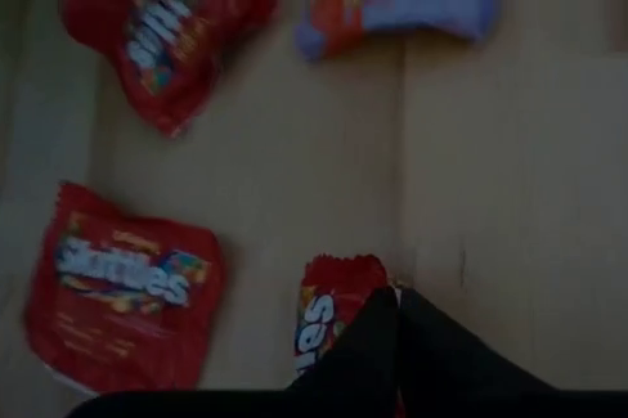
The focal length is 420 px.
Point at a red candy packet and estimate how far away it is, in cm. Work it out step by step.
Position in the image: (129, 274)
Opposite edges: (94, 390), (151, 219)
Size in the image = sqrt((151 - 94)^2 + (390 - 219)^2) = 180 px
Actual size ≈ 6.7 cm
Depth = focal length * actual size / size in the image = 420 * 6.7 / 180 = 15.6 cm
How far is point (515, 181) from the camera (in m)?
0.141
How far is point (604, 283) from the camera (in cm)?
13.1
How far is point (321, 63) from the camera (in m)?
0.164
